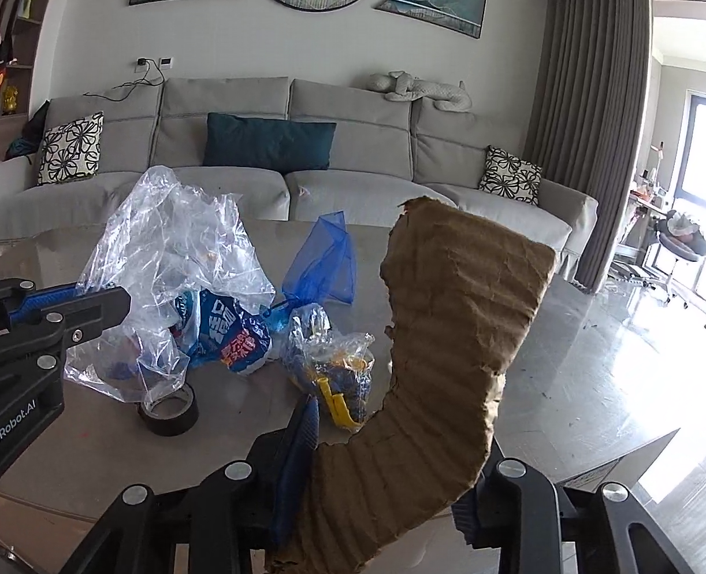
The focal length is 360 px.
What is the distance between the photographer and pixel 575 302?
59.3 cm

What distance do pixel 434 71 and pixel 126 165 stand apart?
6.299 feet

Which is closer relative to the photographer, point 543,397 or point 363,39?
point 543,397

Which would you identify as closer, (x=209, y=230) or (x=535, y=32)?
(x=209, y=230)

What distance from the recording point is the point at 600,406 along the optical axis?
1.042 feet

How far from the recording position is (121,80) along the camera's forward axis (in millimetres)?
1547

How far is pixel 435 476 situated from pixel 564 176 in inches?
99.01

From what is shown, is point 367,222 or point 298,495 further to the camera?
point 367,222

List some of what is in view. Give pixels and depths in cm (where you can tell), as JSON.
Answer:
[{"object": "red-blue printed wrapper", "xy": [229, 337], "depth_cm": 27.2}, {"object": "black tape roll", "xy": [168, 409], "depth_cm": 24.8}, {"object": "blue mesh bag", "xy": [324, 267]}]

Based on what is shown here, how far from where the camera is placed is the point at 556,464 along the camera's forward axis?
24.3 centimetres

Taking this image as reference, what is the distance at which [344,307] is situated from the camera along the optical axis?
45.3 centimetres

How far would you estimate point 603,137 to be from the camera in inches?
65.18

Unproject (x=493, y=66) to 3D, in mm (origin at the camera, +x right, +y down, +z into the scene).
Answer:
(961, -1602, 2035)

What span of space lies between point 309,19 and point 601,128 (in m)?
1.905

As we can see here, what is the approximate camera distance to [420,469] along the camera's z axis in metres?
0.068

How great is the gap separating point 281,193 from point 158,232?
119.3 cm

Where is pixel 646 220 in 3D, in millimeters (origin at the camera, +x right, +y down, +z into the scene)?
(2745, -712, 2461)

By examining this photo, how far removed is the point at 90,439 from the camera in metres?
0.205
